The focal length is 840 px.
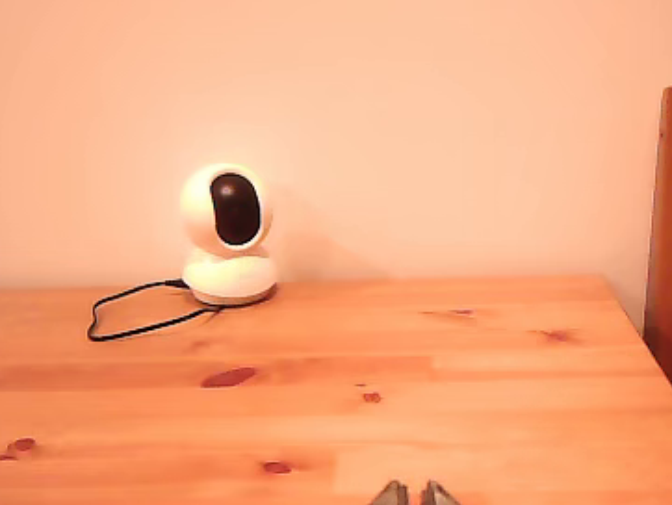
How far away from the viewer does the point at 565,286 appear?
0.766 meters

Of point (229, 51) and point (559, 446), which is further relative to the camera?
point (229, 51)

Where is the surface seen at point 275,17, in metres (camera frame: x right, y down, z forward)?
(-0.051, -0.202, 0.759)

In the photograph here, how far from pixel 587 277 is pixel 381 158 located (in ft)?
0.735

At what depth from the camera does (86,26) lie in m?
0.779

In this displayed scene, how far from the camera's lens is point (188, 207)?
74.4 cm

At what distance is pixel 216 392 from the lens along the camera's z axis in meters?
0.595

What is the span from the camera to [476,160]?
774 mm

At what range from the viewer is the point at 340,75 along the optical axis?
2.513 ft

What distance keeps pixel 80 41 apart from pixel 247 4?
0.500 ft

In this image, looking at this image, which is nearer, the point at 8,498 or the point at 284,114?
the point at 8,498

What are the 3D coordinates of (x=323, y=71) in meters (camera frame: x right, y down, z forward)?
(-0.010, -0.159, 0.767)

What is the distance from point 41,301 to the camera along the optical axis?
2.651ft

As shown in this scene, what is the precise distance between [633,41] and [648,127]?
0.246 feet

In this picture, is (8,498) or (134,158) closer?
(8,498)

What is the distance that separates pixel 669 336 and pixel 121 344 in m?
0.479

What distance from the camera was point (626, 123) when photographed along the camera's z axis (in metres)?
0.749

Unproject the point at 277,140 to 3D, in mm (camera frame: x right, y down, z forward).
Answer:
(-53, -102, 789)

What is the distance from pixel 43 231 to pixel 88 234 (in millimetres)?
43

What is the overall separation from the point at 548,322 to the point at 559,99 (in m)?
0.204

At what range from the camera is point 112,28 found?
777 mm
